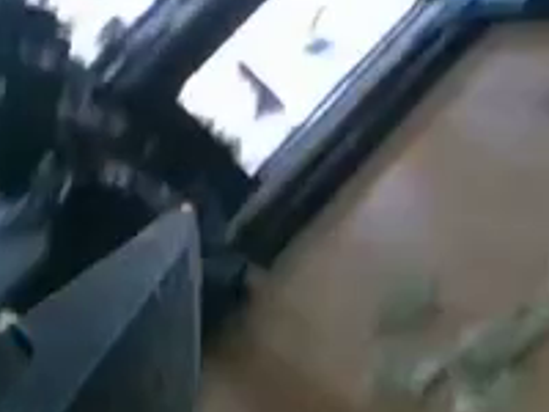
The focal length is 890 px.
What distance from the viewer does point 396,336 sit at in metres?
0.54

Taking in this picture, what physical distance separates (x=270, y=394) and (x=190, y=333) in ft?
1.72

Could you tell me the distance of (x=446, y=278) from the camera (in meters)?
0.55

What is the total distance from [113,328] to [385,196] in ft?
2.09

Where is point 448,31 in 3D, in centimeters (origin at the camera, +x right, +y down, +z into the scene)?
(16.9, -16.9, 84.7)

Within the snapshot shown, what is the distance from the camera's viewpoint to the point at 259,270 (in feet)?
2.58

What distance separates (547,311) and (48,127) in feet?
1.10

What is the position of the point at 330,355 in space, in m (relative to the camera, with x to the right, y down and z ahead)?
(0.037, 0.094, 0.588)

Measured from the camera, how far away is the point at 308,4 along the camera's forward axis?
2.58 metres

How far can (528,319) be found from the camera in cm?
46.1

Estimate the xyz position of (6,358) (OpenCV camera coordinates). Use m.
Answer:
(-0.021, 0.012, 0.073)

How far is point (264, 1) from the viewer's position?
2.57m

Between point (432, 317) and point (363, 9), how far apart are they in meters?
2.18

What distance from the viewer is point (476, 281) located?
0.52 m

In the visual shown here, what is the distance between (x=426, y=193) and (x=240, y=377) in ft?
0.62

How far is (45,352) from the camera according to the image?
0.242ft

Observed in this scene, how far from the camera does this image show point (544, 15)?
72.2 cm
